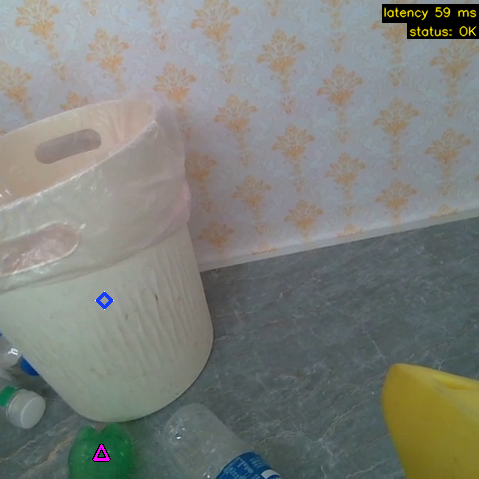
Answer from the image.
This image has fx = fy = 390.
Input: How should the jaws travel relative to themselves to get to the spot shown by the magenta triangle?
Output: Left by 0.082 m, down by 0.275 m, forward by 0.174 m.
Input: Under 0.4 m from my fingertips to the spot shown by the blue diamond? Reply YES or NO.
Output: YES.
